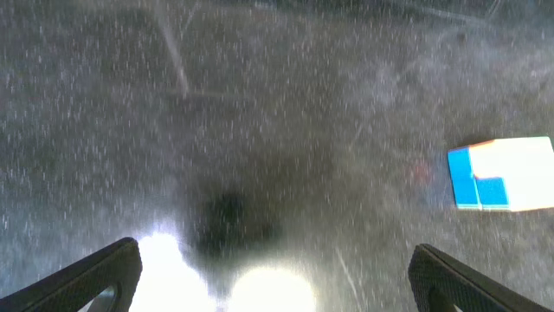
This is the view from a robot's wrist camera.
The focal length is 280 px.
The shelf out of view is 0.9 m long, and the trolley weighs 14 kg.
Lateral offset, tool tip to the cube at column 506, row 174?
right: 17.1 cm
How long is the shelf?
0.9 m
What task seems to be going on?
A gripper seems to be moving over a dark surface, perhaps to pick up a small block.
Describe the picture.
Two black gripper fingers reach in at the bottom over a dark, speckled, shiny surface with bright reflections, and a small blue and whitish block sits at the right.
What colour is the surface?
Dark grey with pale flecks
